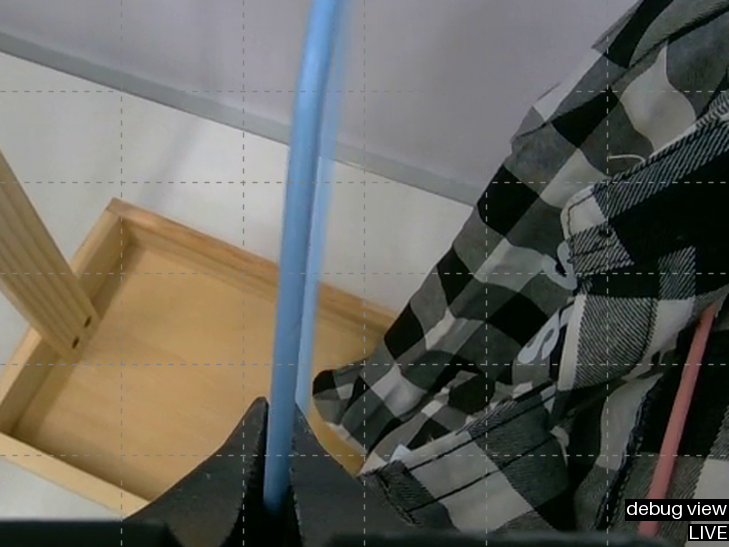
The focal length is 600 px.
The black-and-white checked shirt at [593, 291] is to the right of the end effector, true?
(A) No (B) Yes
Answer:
B
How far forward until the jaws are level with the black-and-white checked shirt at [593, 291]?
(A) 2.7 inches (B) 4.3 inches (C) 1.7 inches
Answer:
C
